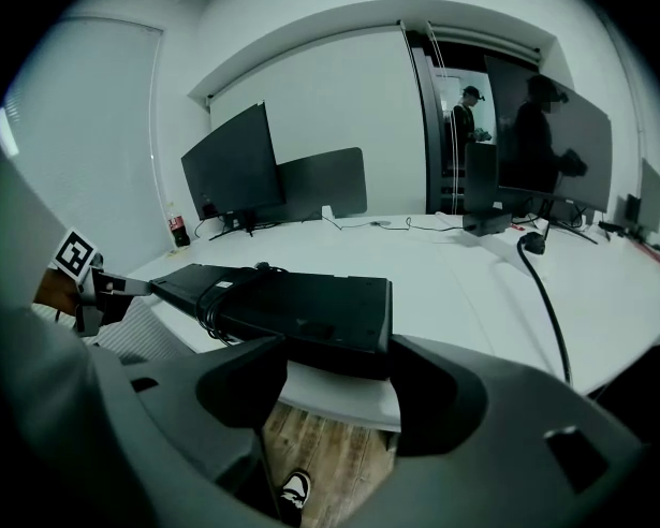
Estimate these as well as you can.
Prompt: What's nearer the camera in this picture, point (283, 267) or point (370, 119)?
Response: point (283, 267)

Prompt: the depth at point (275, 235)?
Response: 54.5 centimetres

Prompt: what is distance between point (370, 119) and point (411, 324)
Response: 82.5 centimetres

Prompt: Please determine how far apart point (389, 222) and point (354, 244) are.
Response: 19.9 centimetres

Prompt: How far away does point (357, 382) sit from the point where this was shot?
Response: 10.8 centimetres

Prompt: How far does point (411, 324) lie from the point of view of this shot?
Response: 14.4 centimetres

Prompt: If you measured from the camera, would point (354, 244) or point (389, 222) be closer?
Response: point (354, 244)

